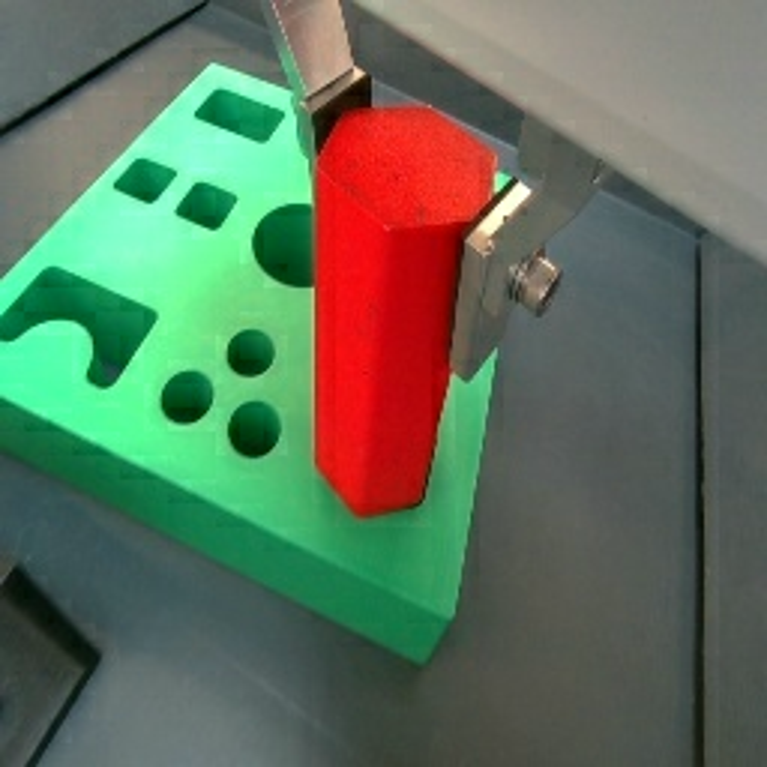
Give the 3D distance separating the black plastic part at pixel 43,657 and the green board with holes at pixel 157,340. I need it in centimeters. 10.1
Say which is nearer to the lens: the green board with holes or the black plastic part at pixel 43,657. black plastic part
